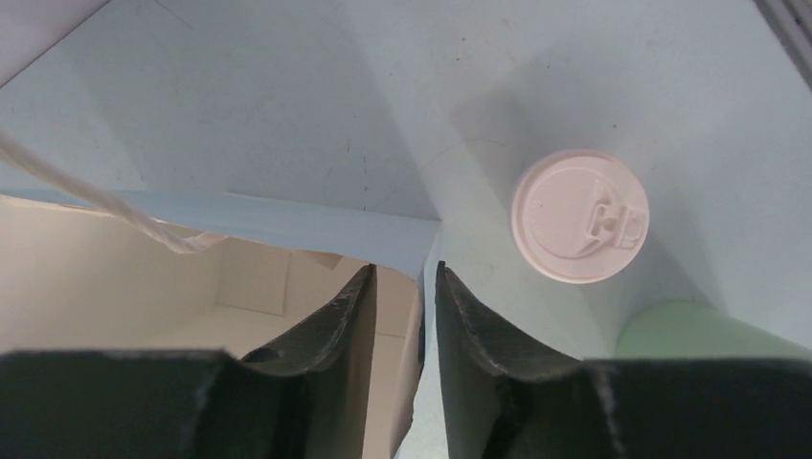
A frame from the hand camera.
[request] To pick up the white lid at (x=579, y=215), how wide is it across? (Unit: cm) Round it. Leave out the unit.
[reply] 8
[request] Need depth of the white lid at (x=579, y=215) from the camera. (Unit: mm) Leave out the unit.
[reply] 268
